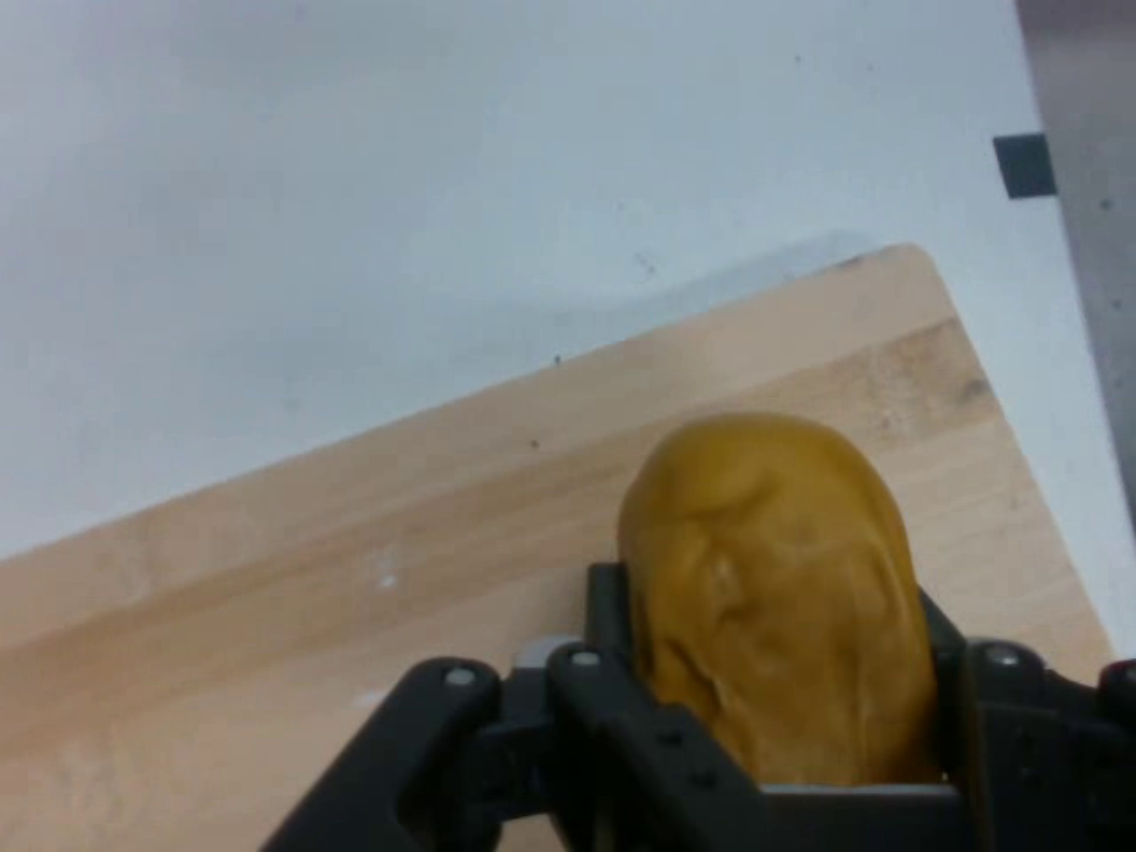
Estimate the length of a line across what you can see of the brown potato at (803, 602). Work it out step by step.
Real size ≈ 4.0 cm
Opposite edges: (632, 629), (916, 585)
Size in pixels = sqrt((916 - 632)^2 + (629 - 585)^2) = 287 px
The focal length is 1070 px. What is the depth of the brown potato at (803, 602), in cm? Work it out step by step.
Depth = focal length * real size / size in pixels = 1070 * 4.0 / 287 = 14.9 cm
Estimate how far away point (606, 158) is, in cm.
27.8
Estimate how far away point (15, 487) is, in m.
0.256
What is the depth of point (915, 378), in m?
0.258
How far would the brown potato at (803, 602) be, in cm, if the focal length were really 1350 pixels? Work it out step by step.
Depth = focal length * real size / size in pixels = 1350 * 4.0 / 287 = 18.8 cm
